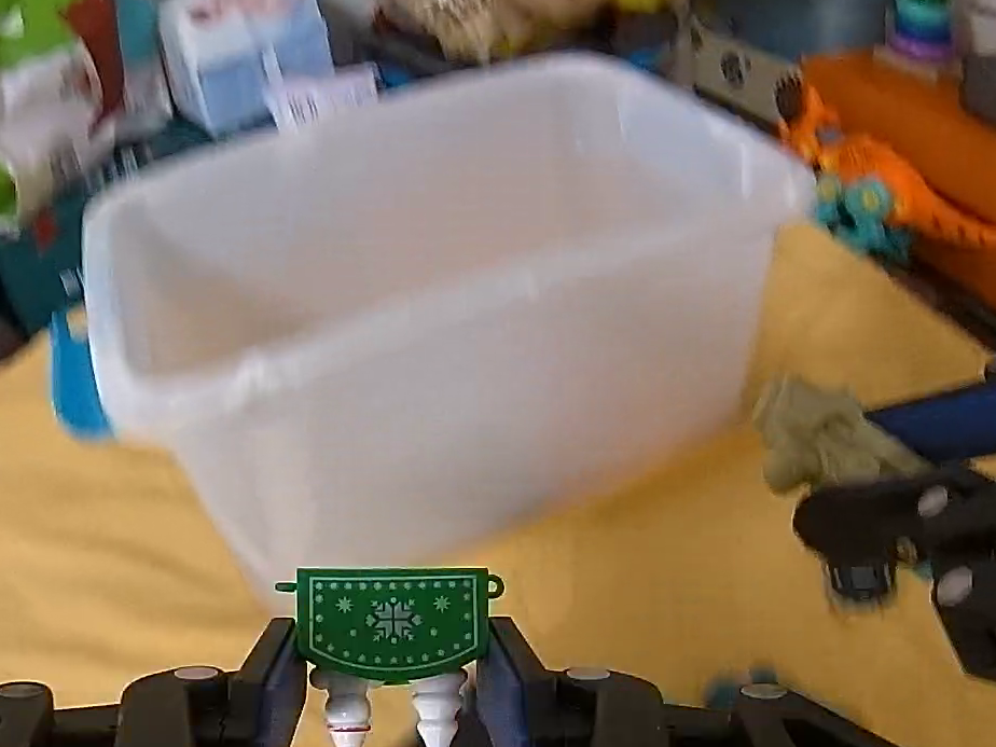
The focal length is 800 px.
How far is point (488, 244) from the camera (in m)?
0.401
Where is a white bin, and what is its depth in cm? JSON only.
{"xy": [404, 326], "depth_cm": 22.4}
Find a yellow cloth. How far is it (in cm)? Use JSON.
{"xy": [69, 564], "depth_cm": 35.2}
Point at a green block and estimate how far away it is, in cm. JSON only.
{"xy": [392, 626], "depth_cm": 12.7}
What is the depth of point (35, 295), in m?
0.493
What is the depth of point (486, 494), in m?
0.302
